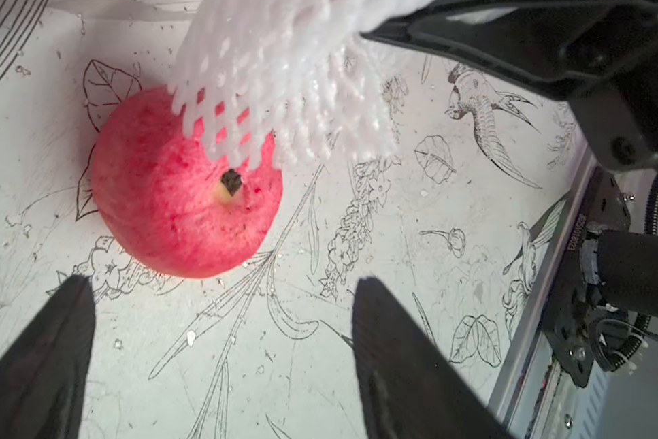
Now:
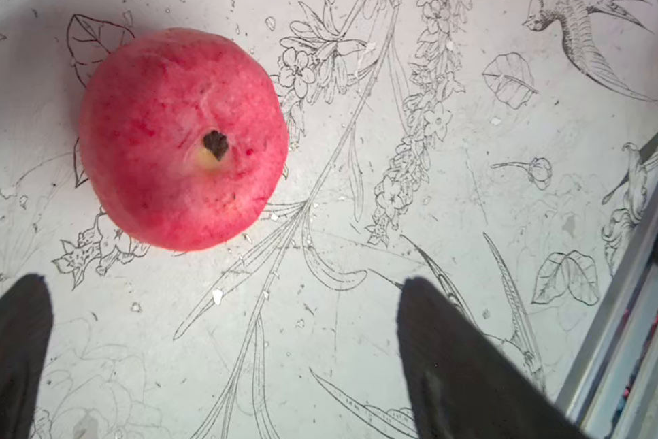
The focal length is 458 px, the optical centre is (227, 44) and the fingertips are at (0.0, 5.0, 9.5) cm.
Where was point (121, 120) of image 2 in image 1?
[158, 153]
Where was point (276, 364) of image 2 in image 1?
[237, 409]
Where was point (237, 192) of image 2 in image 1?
[247, 224]
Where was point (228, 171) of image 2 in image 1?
[239, 205]
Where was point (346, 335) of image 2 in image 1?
[299, 383]
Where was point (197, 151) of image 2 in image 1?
[217, 186]
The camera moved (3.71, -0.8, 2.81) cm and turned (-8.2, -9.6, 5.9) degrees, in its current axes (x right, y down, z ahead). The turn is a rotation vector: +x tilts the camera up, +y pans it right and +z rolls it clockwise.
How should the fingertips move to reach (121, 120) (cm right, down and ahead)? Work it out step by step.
Match in image 1: (158, 153)
Lens distortion: small
With the camera's turn undone = (158, 153) rotated by (8.2, 9.6, -5.9) degrees = (244, 87)
Disparity in x = 244 - 121 = 123 px
Pixels from centre = 244 - 227 = 17 px
Depth = (focal length * move right - pixels from centre * move ahead) / disparity = (458 * 3.71 - 17 * 2.81) / 123 = (1699.18 - 47.77) / 123 = 1651.41 / 123 = 13.4 cm
Right of the camera = (x - centre x) * depth / focal length = (121 - 227) * 13.4 / 458 = -3.1 cm
Down from the camera = (y - centre y) * depth / focal length = (120 - 44) * 13.4 / 458 = 2.2 cm
Offset = (right, down, depth) - fingertips = (-3.1, 2.2, 13.4) - (0.0, 5.0, 9.5) = (-3.1, -2.8, 3.9) cm
Is that point where the fingertips would close? no
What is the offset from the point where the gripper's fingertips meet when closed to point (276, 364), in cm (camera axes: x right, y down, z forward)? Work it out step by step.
Match in image 1: (237, 409)
Lens distortion: small
With the camera's turn undone = (237, 409) rotated by (8.2, 9.6, -5.9) degrees = (342, 313)
Disparity in x = 342 - 276 = 66 px
Pixels from centre = 342 - 227 = 115 px
Depth = (focal length * move right - pixels from centre * move ahead) / disparity = (458 * 3.71 - 115 * 2.81) / 66 = (1699.18 - 323.15) / 66 = 1376.03 / 66 = 20.8 cm
Right of the camera: about 2.3 cm
Down from the camera: about 13.6 cm
Offset = (right, down, depth) - fingertips = (2.3, 13.6, 20.8) - (0.0, 5.0, 9.5) = (2.3, 8.6, 11.3) cm
Is that point where the fingertips would close? no
